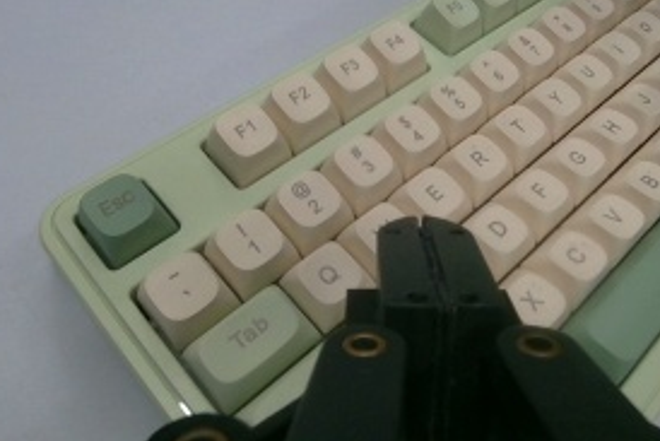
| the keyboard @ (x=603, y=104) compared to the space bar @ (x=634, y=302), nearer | The space bar. |
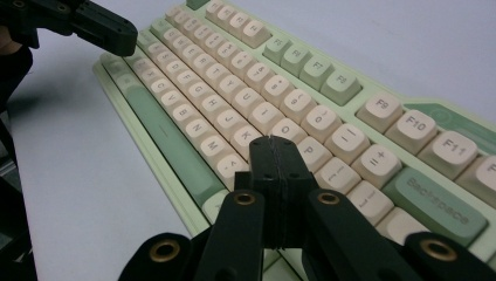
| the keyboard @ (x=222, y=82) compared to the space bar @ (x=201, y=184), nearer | The space bar. |
